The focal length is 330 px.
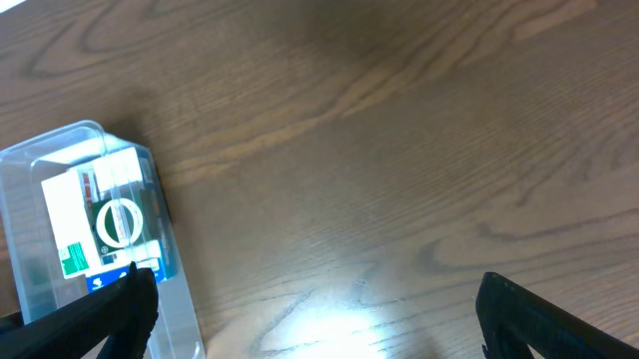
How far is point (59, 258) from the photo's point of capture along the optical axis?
376 millimetres

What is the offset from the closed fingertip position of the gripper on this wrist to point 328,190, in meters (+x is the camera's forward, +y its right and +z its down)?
(0.305, 0.016, -0.019)

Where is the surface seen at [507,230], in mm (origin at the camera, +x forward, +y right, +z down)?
(370, 220, 61)

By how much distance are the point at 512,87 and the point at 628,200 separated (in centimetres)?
17.6

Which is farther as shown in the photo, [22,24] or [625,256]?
[22,24]

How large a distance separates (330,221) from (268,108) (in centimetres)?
16.6

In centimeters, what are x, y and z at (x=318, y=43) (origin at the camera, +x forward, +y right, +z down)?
(41.4, 0.2, -17.3)

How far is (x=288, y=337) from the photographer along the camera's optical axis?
39.5cm

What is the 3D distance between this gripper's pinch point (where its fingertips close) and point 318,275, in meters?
0.31

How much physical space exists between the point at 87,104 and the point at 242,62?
9.12 inches

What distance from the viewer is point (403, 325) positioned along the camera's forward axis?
378mm

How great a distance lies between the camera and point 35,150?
36.1 centimetres

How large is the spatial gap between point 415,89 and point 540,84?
142 mm

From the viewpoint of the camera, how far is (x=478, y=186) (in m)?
0.38

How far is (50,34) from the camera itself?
1.536 ft

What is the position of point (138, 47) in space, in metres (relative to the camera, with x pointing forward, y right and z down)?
(0.448, -0.249, -0.182)

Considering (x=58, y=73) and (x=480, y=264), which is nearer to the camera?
(x=480, y=264)

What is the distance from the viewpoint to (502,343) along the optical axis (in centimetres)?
8.4

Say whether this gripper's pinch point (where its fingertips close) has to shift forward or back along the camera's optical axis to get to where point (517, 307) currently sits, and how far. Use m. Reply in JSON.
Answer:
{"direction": "back", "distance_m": 0.018}

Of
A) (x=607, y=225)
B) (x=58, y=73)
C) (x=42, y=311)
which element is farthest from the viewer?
(x=58, y=73)

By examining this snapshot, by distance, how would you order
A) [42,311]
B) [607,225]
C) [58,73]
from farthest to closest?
[58,73], [607,225], [42,311]

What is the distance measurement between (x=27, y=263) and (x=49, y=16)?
0.36 meters

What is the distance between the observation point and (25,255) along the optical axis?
34.3 centimetres

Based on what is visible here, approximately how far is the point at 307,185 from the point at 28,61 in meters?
0.45

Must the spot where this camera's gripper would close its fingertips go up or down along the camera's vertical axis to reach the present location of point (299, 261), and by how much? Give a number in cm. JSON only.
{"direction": "down", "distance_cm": 6.9}

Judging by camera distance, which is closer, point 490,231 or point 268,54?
point 490,231

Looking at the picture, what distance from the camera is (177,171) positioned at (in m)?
0.43
